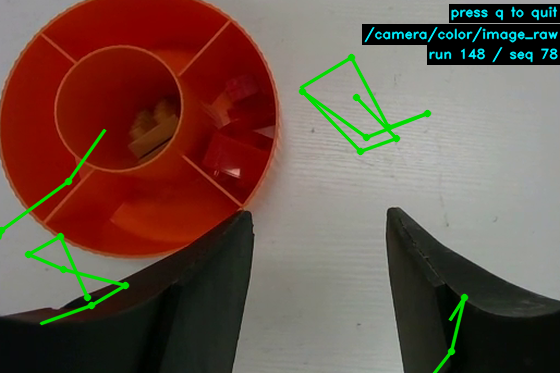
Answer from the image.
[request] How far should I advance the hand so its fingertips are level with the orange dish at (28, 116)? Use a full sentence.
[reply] Along the tool axis, the orange dish at (28, 116) sits beyond the tool tip by 9.1 centimeters.
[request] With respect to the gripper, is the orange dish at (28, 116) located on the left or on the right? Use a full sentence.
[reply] With respect to the fingers, the orange dish at (28, 116) is located on the left.
